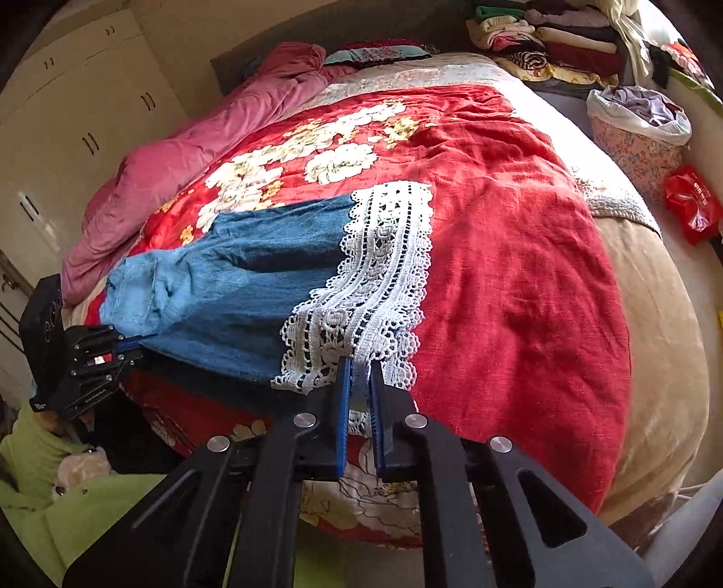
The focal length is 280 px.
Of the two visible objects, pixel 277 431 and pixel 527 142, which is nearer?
pixel 277 431

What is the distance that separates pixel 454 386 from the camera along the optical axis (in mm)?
154

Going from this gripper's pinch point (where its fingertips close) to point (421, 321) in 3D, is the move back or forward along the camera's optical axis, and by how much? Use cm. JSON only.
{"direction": "forward", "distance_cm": 5.1}

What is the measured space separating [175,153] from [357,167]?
60.0cm

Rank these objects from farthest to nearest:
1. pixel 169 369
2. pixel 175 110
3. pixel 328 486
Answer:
pixel 175 110
pixel 169 369
pixel 328 486

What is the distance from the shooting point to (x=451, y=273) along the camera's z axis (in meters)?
0.194

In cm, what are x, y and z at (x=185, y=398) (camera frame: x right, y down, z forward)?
(-17.3, 10.0, 22.6)

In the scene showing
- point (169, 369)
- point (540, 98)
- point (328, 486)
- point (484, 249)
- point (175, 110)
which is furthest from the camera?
point (175, 110)

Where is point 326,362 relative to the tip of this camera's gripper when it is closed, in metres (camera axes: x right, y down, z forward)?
(-0.020, 0.000, 0.025)

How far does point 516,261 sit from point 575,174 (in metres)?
0.172

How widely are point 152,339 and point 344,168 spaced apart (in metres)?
0.321

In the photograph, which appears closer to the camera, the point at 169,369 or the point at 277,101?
the point at 169,369

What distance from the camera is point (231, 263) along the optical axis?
10.84 inches

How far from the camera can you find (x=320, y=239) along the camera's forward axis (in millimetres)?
233

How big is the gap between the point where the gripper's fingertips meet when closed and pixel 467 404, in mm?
69

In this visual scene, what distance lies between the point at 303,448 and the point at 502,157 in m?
0.326

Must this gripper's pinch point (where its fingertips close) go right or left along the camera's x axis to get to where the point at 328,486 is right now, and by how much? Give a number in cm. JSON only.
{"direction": "left", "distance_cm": 2.1}

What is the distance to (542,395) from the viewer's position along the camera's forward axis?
0.128 metres

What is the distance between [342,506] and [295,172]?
0.419m

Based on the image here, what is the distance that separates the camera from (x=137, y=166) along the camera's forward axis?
0.494 metres

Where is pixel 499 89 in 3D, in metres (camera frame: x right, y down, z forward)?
(0.315, -0.465, 0.430)

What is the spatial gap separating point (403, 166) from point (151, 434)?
1.645 ft

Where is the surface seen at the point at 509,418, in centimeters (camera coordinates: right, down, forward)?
(8.6, 6.8, 13.1)

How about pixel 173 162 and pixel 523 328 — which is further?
pixel 173 162

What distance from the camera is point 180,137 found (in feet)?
1.944

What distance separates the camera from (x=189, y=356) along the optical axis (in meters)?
0.199

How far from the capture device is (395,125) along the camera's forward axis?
39.4cm
